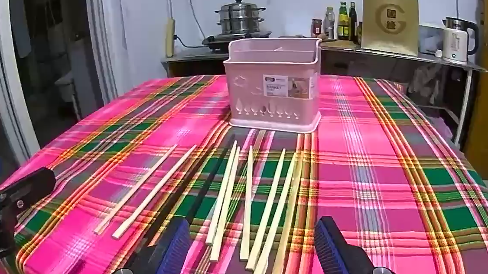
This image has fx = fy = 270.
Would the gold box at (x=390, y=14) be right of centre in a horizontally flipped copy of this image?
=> no
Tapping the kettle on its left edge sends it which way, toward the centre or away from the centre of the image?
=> away from the centre
